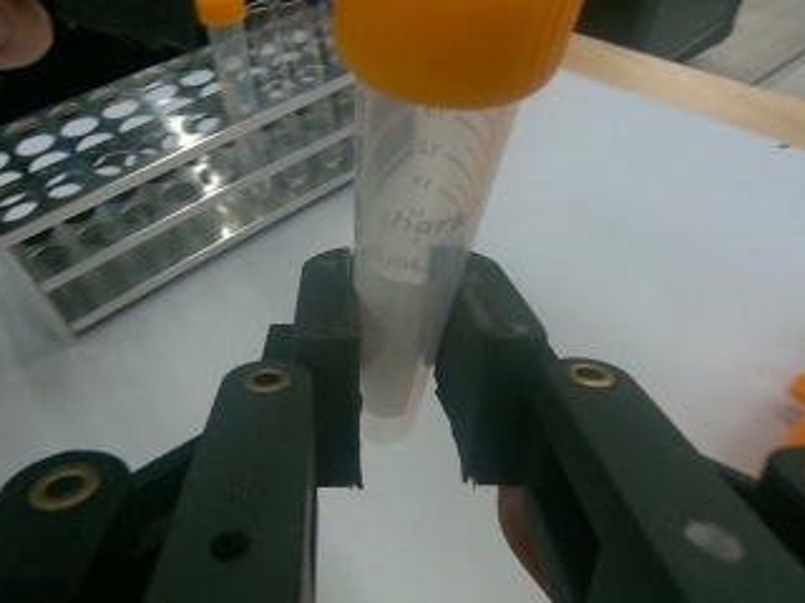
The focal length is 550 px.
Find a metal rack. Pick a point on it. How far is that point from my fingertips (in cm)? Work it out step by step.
Where the fingertips would meet: at (399, 333), depth ≈ 11.2 cm
Metal rack: at (129, 182), depth ≈ 25.3 cm
Forward = object depth - fingertip depth = 25.3 - 11.2 = 14.1 cm
Right of the fingertips ≈ -11.4 cm
Down from the fingertips ≈ -6.2 cm
Total distance = sqrt(forward^2 + right^2 + down^2) = sqrt(14.1^2 + (-11.4)^2 + (-6.2)^2) = 19.2 cm
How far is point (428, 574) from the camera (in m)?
0.191
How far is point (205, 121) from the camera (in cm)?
27.7
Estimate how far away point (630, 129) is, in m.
0.360
